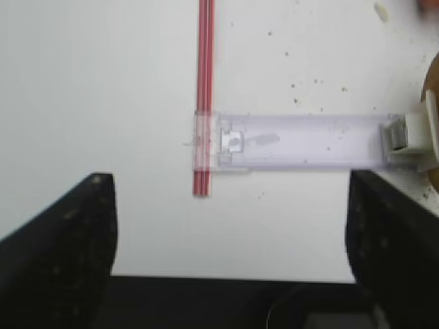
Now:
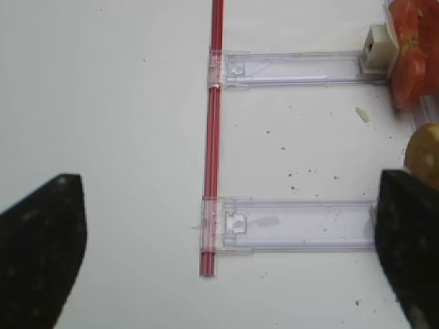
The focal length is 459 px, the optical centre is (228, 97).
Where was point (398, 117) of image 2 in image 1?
[422, 17]
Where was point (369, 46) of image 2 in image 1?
out of view
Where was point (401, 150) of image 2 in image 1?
[423, 58]
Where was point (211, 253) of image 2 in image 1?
[205, 172]
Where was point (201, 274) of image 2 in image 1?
[194, 195]
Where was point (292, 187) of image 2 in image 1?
[295, 100]
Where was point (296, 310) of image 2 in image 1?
[294, 231]
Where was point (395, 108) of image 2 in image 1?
[420, 5]
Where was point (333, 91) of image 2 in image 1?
out of view
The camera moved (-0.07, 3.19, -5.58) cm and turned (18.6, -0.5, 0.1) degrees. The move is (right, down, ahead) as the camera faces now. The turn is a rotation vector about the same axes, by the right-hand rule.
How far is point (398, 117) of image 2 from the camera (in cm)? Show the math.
Match in image 1: (422, 17)
Lens distortion: small
With the camera's turn undone = (422, 17) rotated by (-18.6, 0.5, -0.1) degrees = (426, 167)
Shift in y = 167 − 117 = 50 px
Pixels from centre = 167 − 97 = 70 px
Depth = (focal length × move down − pixels from centre × move ahead) / shift = (459 × 3.19 − 70 × (-5.58)) / 50 = (1464.21 − (-390.6)) / 50 = 1854.81 / 50 = 37.1 cm
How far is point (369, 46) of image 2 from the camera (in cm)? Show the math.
Match in image 1: out of view, so can't triangulate
Estimated depth ≈ 37.6 cm
